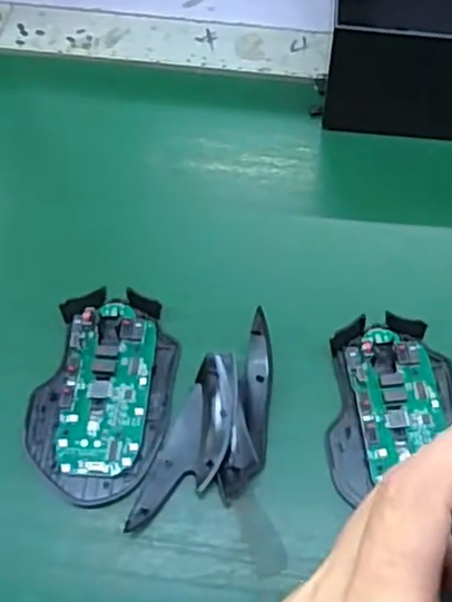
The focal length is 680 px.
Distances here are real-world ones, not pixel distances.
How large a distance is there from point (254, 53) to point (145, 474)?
0.322 meters

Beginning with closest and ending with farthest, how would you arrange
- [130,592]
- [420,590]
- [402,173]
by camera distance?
[420,590], [130,592], [402,173]

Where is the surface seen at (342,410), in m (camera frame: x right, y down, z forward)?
(0.064, 0.060, 0.377)

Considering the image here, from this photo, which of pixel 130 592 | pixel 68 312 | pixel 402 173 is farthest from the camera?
pixel 402 173

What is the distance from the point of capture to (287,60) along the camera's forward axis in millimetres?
506

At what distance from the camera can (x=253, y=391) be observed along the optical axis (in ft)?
1.243

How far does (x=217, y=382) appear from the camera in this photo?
377mm

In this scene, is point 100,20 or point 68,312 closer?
point 68,312

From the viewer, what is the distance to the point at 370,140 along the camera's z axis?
48.8 cm

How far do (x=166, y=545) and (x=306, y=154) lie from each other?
27.0 centimetres

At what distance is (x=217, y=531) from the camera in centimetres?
35.6

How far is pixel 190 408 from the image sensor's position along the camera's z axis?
1.247ft

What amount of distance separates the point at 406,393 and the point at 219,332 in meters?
0.111

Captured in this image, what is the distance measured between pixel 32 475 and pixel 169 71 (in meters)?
0.302

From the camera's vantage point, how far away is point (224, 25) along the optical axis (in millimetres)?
528

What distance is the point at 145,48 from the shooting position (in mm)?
518

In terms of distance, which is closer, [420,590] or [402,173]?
[420,590]

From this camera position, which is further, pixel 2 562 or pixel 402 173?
pixel 402 173

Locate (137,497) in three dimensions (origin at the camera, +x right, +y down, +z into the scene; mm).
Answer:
(-45, 100, 358)

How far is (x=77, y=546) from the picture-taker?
350 mm

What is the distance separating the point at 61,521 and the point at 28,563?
0.079 feet

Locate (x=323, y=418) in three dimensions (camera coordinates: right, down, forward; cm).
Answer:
(5.4, 6.5, 37.7)

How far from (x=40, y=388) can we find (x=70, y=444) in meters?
0.040
